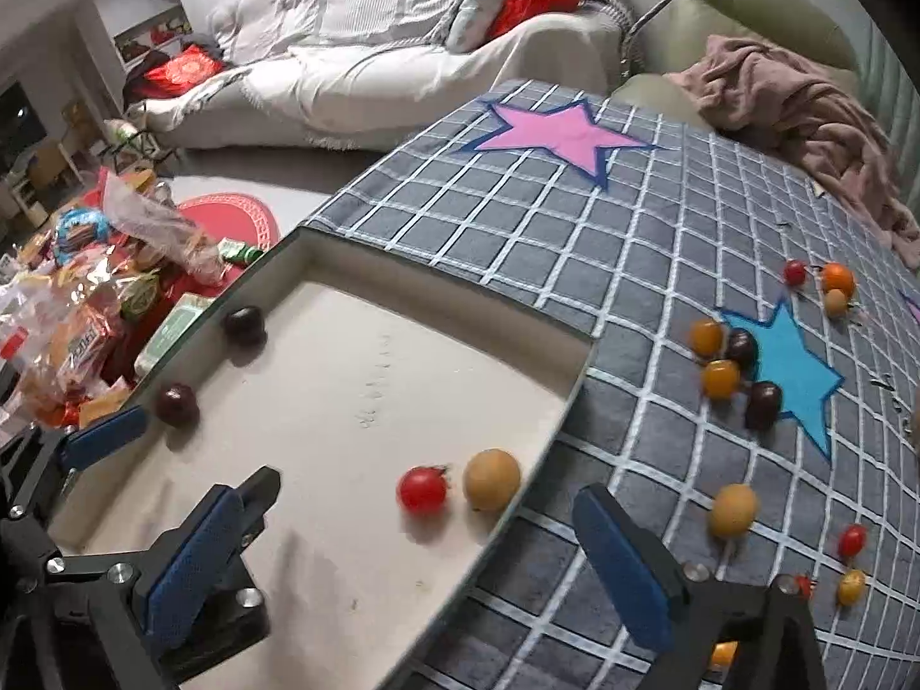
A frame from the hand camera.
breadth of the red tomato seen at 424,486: 2 cm
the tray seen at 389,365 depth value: 22 cm
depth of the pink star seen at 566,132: 34 cm
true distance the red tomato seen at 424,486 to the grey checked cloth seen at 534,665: 10 cm
